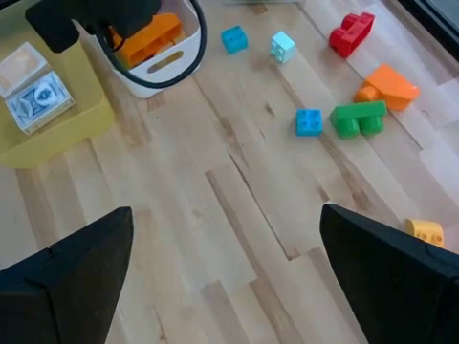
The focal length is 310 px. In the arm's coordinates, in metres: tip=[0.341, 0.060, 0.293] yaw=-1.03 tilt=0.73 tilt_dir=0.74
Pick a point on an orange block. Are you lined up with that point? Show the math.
Orange block: pixel (385, 86)
Spot straight below the gripper: (256, 265)
Error right in the image ≈ 0.187 m
Error up in the image ≈ 0.227 m
Image right, in the arm's axes = (cos(yaw), sin(yaw)) = (cos(-1.03), sin(-1.03)) = (0.515, -0.857)
Image up, in the arm's axes = (-sin(yaw), cos(yaw)) = (0.857, 0.515)
Move = error right × image right + error up × image up = 0.187 × (0.515, -0.857) + 0.227 × (0.857, 0.515) = (0.291, -0.043) m
Goal = tip + move = (0.341, 0.060) + (0.291, -0.043) = (0.632, 0.017) m
Distance to move = √(0.291² + (-0.043)²) = 0.294 m
Lined up (within 0.02 m)? 0.294 ≥ 0.02, so no
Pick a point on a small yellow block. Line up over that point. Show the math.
Small yellow block: pixel (424, 229)
Spot straight below the gripper: (256, 265)
Error right in the image ≈ 0.198 m
Error up in the image ≈ 0.037 m
Image right, in the arm's axes = (cos(yaw), sin(yaw)) = (cos(-1.03), sin(-1.03)) = (0.515, -0.857)
Image up, in the arm's axes = (-sin(yaw), cos(yaw)) = (0.857, 0.515)
Move = error right × image right + error up × image up = 0.198 × (0.515, -0.857) + 0.037 × (0.857, 0.515) = (0.134, -0.151) m
Goal = tip + move = (0.341, 0.060) + (0.134, -0.151) = (0.475, -0.091) m
Distance to move = √(0.134² + (-0.151)²) = 0.202 m
Lined up to begin with (within 0.02 m)? 0.202 ≥ 0.02, so no
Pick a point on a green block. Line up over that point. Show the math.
Green block: pixel (356, 118)
Spot straight below the gripper: (256, 265)
Error right in the image ≈ 0.142 m
Error up in the image ≈ 0.183 m
Image right, in the arm's axes = (cos(yaw), sin(yaw)) = (cos(-1.03), sin(-1.03)) = (0.515, -0.857)
Image up, in the arm's axes = (-sin(yaw), cos(yaw)) = (0.857, 0.515)
Move = error right × image right + error up × image up = 0.142 × (0.515, -0.857) + 0.183 × (0.857, 0.515) = (0.230, -0.027) m
Goal = tip + move = (0.341, 0.060) + (0.230, -0.027) = (0.571, 0.033) m
Distance to move = √(0.230² + (-0.027)²) = 0.232 m
Lined up to begin with (within 0.02 m)? 0.232 ≥ 0.02, so no
